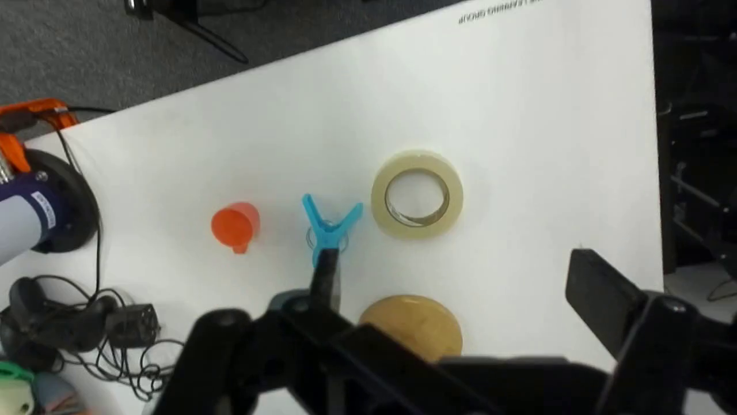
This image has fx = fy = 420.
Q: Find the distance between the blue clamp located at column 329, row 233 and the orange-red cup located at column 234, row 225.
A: About 12.4 centimetres.
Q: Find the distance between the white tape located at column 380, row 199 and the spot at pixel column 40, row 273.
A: About 57.4 centimetres.
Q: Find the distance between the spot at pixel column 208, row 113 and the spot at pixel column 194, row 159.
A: About 6.9 centimetres.
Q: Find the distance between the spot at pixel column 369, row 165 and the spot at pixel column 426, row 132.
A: About 8.3 centimetres.
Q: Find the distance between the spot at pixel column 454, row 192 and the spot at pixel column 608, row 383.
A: About 45.7 centimetres.
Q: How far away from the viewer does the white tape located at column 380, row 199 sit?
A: About 54.2 centimetres.
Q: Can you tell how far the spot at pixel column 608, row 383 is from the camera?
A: About 7.8 centimetres.
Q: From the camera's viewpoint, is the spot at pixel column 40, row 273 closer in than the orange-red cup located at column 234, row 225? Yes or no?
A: No.
